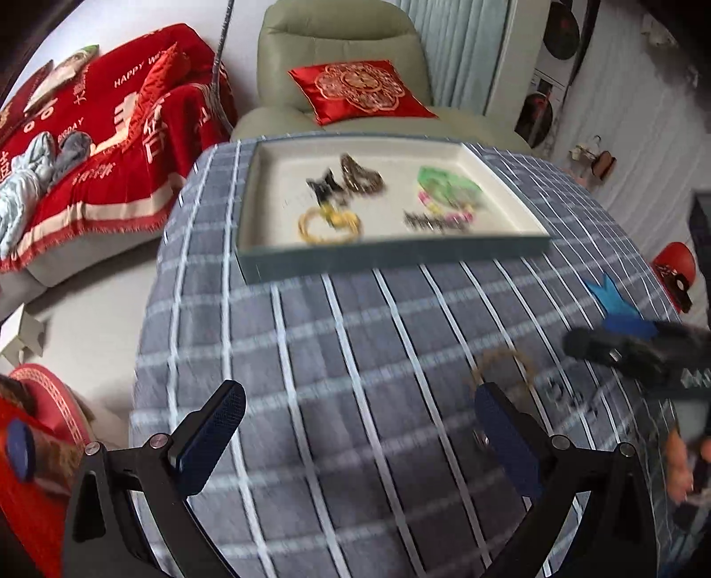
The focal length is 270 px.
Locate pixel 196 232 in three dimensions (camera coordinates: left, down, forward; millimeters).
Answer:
(151, -67, 217)

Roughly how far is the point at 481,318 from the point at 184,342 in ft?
0.704

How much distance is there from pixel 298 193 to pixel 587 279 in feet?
1.130

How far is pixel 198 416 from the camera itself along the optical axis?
0.255 ft

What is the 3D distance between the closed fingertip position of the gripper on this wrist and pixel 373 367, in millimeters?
37

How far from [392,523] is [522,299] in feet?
0.661

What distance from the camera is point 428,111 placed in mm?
773

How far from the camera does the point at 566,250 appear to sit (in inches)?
10.50

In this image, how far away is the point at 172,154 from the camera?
56.1 cm

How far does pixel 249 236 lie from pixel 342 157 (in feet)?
0.451

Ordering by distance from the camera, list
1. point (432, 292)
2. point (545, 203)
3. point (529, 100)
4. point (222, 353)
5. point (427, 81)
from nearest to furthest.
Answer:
point (222, 353) < point (432, 292) < point (545, 203) < point (427, 81) < point (529, 100)

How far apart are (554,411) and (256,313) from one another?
228 millimetres

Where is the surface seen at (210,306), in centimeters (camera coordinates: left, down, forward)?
(10.8, 0.1, 18.0)

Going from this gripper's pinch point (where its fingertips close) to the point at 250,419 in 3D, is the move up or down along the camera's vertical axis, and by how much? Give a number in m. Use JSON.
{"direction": "down", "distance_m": 0.032}

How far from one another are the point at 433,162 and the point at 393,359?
30.8 cm

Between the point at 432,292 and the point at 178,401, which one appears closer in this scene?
the point at 178,401

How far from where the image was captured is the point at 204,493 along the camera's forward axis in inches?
4.30

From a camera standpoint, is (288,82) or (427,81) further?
(427,81)

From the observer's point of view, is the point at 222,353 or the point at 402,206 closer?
the point at 222,353

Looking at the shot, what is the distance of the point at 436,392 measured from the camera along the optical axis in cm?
15.8

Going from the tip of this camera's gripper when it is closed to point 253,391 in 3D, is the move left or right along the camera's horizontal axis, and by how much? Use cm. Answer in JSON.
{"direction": "left", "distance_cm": 6.3}

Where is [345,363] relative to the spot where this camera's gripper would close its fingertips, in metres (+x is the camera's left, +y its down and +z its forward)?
(0.008, 0.002, 0.035)

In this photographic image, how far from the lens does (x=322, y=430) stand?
0.141m

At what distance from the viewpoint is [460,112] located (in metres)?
0.842

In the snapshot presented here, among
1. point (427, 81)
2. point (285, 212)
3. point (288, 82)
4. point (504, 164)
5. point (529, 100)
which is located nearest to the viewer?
point (285, 212)

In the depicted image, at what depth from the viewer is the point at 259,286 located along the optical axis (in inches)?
7.65

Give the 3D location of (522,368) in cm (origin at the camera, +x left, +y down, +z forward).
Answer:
(-12.0, 4.7, 17.1)
